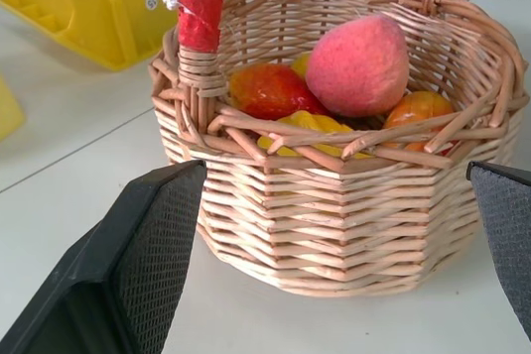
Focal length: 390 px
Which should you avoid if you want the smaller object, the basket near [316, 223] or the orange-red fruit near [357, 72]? The basket.
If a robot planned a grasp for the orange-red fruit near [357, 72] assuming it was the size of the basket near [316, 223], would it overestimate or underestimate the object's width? Overestimate.
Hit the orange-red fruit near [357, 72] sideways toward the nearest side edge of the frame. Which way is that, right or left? Right.
